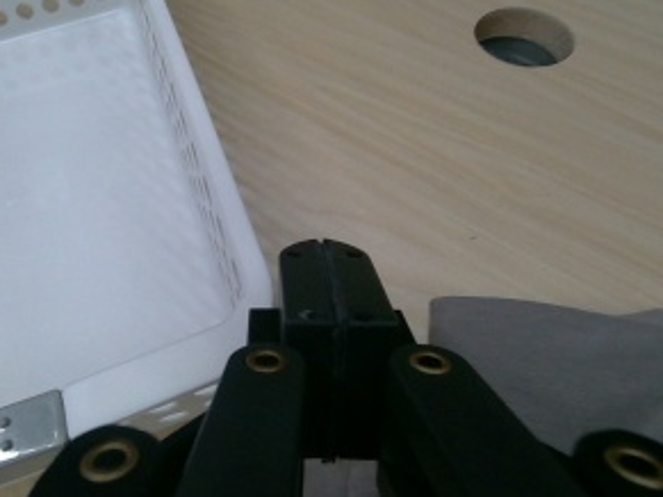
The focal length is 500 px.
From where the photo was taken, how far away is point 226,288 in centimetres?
18.3

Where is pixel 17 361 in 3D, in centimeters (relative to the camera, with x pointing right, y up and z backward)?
(-11.5, -4.1, -16.8)

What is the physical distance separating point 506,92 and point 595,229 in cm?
8.1

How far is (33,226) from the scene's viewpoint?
19.8cm

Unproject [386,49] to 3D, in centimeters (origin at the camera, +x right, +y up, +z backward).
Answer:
(2.8, 10.5, -26.3)

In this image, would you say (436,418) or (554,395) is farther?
(554,395)

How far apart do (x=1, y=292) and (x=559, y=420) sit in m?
0.208

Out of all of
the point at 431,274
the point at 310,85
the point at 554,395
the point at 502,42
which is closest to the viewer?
the point at 554,395

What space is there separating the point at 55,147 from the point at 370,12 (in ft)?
0.601

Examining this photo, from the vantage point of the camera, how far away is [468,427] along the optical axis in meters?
0.060

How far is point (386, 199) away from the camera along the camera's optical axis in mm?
212

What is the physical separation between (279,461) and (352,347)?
26 millimetres

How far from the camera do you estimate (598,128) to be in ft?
0.780

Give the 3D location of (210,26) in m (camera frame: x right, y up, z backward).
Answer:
(-0.068, 0.125, -0.270)

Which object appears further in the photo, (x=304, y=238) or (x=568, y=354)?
(x=304, y=238)

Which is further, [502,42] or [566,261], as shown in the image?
[502,42]

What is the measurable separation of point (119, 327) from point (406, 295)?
0.354 ft

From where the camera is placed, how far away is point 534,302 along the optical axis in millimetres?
189

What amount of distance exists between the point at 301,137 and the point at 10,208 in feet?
0.441

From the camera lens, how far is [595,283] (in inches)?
7.71

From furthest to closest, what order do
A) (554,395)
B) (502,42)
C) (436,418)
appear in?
(502,42)
(554,395)
(436,418)

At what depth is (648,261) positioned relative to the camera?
20.2 centimetres

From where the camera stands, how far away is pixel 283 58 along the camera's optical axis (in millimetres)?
258
